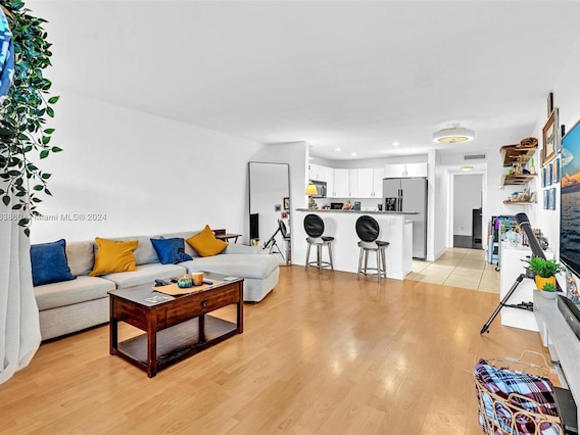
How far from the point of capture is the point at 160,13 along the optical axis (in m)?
2.18

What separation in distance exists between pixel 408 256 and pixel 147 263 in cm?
422

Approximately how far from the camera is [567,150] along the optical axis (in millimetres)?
2137

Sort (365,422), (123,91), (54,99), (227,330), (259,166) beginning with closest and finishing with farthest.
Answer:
1. (54,99)
2. (365,422)
3. (227,330)
4. (123,91)
5. (259,166)

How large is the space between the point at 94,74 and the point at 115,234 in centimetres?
202

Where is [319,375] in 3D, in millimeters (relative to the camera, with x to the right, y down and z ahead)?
(220, 1176, 2397)

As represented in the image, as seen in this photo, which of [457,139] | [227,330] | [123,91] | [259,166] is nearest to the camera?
[227,330]

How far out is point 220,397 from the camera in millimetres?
2139

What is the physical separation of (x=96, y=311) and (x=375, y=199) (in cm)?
693

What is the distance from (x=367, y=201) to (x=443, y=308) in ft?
16.8

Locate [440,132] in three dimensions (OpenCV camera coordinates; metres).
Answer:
(2.19, -1.24, 4.60)

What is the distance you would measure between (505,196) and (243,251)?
18.4 feet

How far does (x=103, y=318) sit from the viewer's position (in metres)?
3.39

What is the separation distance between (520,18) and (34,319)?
11.3ft

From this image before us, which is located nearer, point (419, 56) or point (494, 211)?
point (419, 56)

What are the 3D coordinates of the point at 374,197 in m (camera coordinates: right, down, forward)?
(2.23, -0.52, 8.42)

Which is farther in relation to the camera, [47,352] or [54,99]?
[47,352]

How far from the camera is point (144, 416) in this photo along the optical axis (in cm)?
197

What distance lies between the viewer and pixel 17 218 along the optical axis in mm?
1584

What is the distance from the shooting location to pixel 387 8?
203cm

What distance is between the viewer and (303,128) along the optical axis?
17.4 ft

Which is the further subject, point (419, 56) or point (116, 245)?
point (116, 245)

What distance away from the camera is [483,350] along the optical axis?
276 centimetres
